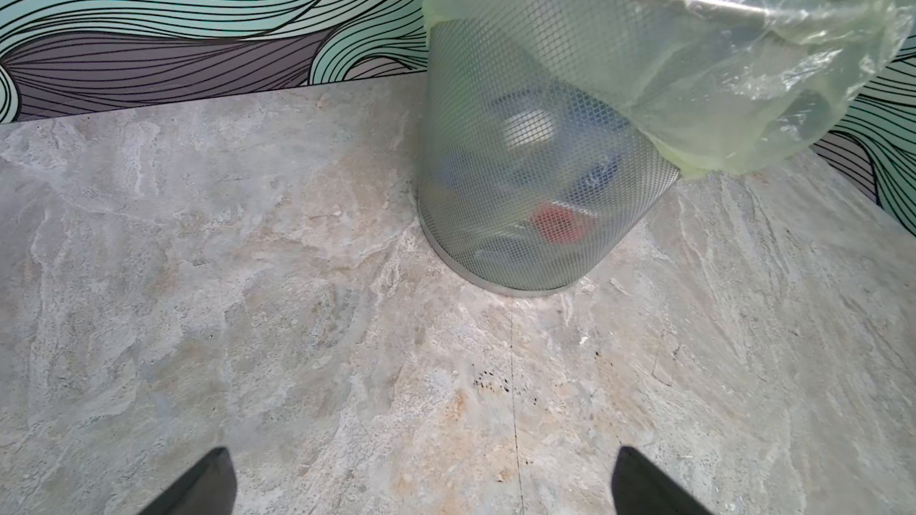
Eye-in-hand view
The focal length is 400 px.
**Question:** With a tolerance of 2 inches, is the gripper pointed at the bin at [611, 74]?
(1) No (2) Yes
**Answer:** 1

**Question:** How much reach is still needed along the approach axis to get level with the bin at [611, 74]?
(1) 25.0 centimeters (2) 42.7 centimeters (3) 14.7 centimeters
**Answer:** 3

